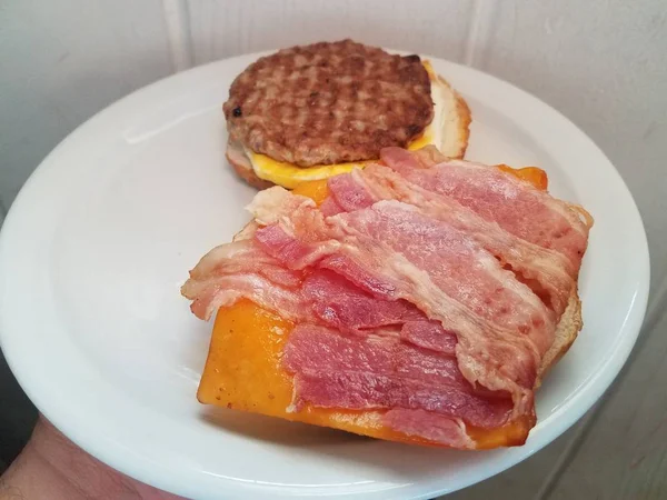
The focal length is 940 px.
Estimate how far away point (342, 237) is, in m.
0.325
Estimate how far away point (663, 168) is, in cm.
43.5
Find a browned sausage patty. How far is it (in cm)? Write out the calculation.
Pixel: (328, 102)
Edges: (224, 109), (430, 96)
Apparent span = √((430 - 224)² + (109 - 96)²) = 206 px
True span ≈ 8.8 cm
Distance = focal length × true span / apparent span = 940 × 8.8 / 206 = 40.2 cm
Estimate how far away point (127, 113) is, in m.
0.422
